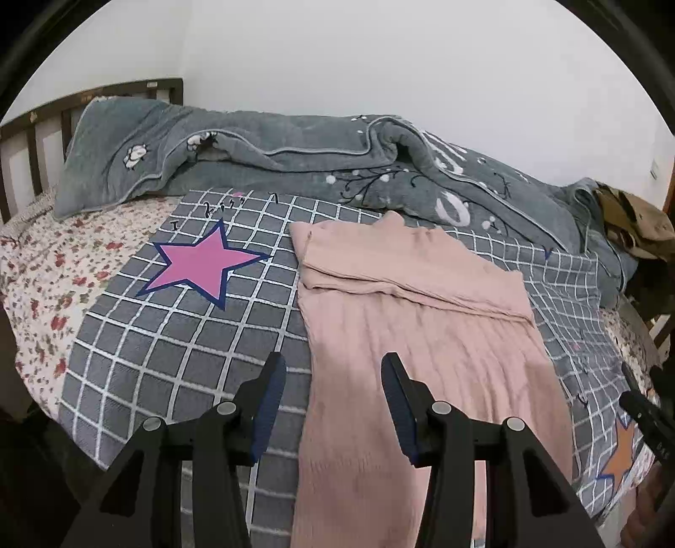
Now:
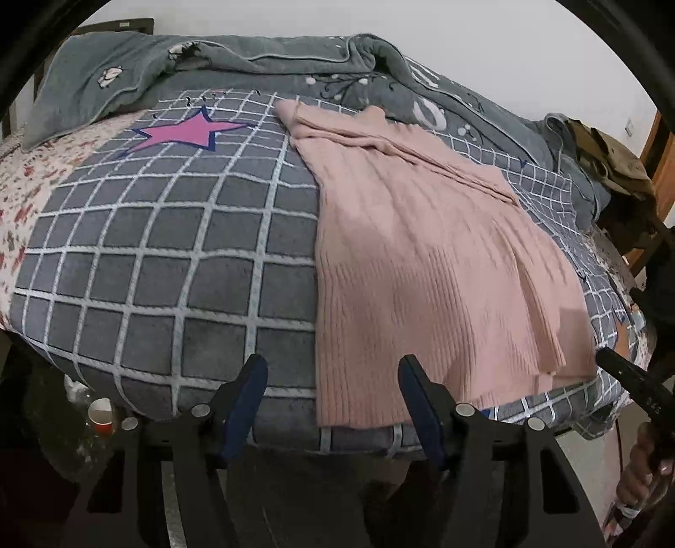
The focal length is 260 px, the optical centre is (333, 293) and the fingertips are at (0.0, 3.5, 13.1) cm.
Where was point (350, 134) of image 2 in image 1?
[359, 279]
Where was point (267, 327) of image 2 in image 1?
[261, 494]
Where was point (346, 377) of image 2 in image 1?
[313, 529]
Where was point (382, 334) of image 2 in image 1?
[344, 508]
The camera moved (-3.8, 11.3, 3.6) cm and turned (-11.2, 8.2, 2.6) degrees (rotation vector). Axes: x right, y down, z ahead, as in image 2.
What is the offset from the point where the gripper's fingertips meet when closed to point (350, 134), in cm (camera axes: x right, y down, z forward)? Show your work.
Match in image 1: (359, 279)
Lens distortion: too large to triangulate
Estimated depth ≈ 27.2 cm
Right of the camera ≈ 2.1 cm
Down from the camera ≈ -19.2 cm
From the fingertips = (right, down, depth) − fingertips = (2.1, -19.2, 27.2) − (0.0, 3.5, 13.1) = (2.1, -22.7, 14.1) cm
Between the fingers? no
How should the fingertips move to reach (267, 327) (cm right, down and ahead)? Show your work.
Match in image 1: (261, 494)
Lens distortion: too large to triangulate
Estimated depth ≈ 14.2 cm
Right of the camera = (x − centre x) × depth ÷ focal length = (267 − 333) × 14.2 ÷ 260 = -3.6 cm
Down from the camera = (y − centre y) × depth ÷ focal length = (327 − 293) × 14.2 ÷ 260 = 1.9 cm
From the fingertips = (right, down, depth) − fingertips = (-3.6, 1.9, 14.2) − (0.0, 3.5, 13.1) = (-3.6, -1.6, 1.1) cm
Between the fingers? no
